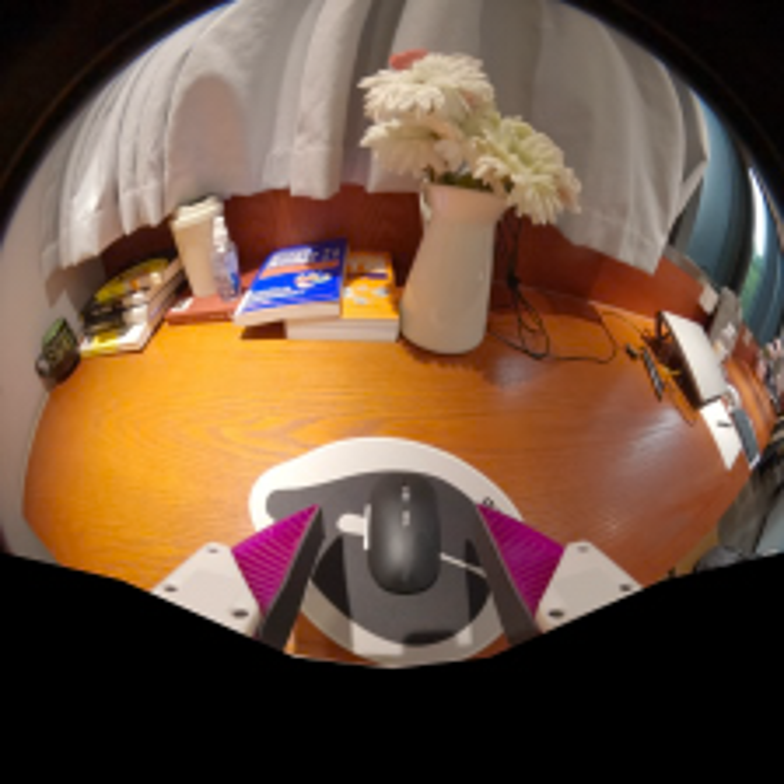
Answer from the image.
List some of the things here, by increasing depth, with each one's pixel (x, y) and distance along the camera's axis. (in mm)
white flower: [516, 159]; 180 mm
gray mouse pad: [442, 610]; 197 mm
black computer mouse: [404, 540]; 209 mm
white flower: [404, 148]; 219 mm
white paper cup: [190, 225]; 316 mm
clear plastic bottle: [225, 260]; 362 mm
white flower vase: [442, 306]; 363 mm
red book: [190, 309]; 399 mm
blue book: [295, 281]; 399 mm
black cable: [526, 316]; 499 mm

